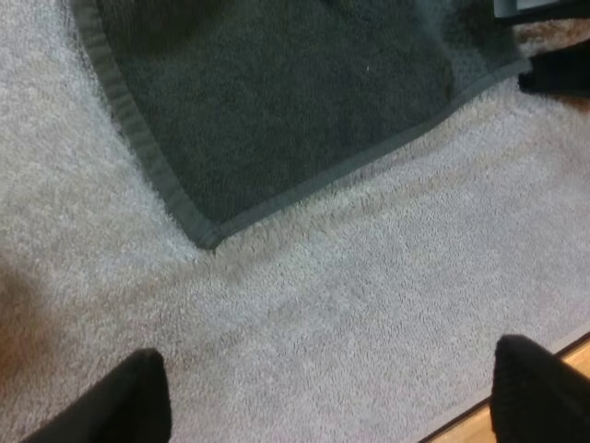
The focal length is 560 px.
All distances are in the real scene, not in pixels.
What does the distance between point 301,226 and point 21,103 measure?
0.16 metres

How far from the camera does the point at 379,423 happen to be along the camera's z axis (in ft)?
1.09

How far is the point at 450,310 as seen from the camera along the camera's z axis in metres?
0.36

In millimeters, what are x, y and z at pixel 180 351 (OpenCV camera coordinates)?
(-68, 64, 302)

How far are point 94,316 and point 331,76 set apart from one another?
193 millimetres

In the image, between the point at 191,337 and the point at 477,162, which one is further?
the point at 477,162

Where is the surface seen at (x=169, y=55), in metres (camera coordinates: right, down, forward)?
(-0.078, -0.099, 0.318)

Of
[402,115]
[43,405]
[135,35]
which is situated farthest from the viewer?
[402,115]

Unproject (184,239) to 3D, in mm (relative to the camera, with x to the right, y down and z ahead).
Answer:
(-67, 4, 310)

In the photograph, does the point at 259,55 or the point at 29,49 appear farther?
the point at 259,55

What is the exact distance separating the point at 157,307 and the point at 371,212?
139 millimetres

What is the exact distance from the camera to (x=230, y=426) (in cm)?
30.6

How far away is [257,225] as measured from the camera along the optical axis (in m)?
0.32

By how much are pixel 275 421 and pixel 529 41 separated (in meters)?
0.31

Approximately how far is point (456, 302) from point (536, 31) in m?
0.20

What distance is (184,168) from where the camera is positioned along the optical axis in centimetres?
31.3

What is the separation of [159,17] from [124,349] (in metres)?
0.18

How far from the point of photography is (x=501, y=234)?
0.37m

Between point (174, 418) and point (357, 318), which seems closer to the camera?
point (174, 418)

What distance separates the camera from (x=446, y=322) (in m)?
0.35

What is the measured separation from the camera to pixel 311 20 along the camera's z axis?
1.122 feet

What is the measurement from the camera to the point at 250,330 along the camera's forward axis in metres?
0.32

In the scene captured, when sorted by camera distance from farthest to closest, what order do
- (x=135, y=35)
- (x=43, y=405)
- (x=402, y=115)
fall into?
(x=402, y=115), (x=135, y=35), (x=43, y=405)
